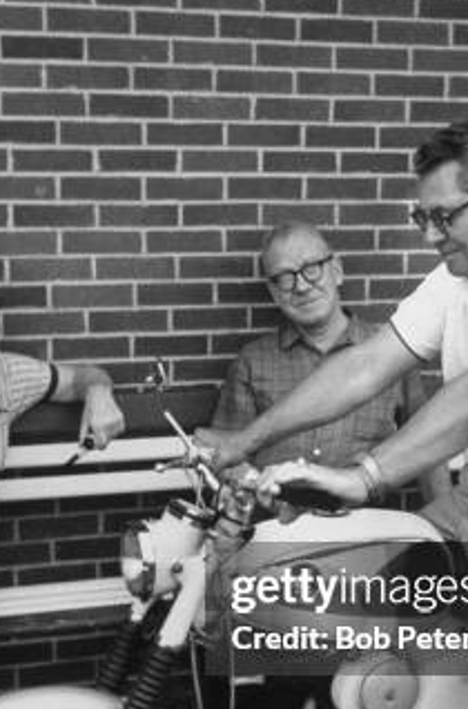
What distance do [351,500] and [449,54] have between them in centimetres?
224

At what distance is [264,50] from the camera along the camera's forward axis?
4.26 meters

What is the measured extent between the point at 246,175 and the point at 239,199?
0.26ft

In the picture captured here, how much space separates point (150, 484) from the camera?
423 centimetres

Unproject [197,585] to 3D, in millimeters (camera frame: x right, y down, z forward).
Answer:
(-76, 480, 2866)

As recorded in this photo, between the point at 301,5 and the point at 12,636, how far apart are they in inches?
84.1

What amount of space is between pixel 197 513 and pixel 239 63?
1.86m

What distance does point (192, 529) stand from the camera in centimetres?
286

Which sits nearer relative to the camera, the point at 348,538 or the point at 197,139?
the point at 348,538

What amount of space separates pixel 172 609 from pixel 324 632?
13.8 inches

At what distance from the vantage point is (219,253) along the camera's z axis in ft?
14.2

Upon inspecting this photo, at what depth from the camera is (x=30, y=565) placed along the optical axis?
14.1 ft

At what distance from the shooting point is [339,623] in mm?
3002

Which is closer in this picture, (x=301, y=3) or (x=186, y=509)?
(x=186, y=509)

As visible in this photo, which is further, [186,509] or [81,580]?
[81,580]

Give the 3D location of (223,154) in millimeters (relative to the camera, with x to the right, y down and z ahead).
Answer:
(-30, -615, 4272)

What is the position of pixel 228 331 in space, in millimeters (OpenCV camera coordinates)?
(-17, -74, 4390)

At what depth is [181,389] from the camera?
171 inches

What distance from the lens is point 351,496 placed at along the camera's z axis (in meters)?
2.64

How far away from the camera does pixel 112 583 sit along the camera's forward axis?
13.8ft

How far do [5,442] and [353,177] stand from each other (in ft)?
4.55
